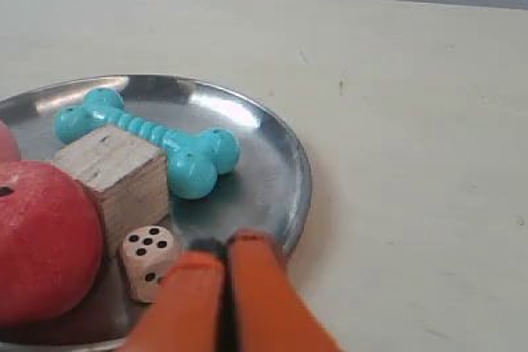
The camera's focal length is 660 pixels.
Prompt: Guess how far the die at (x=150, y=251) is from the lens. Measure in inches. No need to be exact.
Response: 13 in

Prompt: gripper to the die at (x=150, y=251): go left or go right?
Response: left

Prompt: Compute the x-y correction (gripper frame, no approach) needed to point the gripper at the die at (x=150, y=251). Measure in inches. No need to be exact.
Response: 2 in to the left; 4 in down

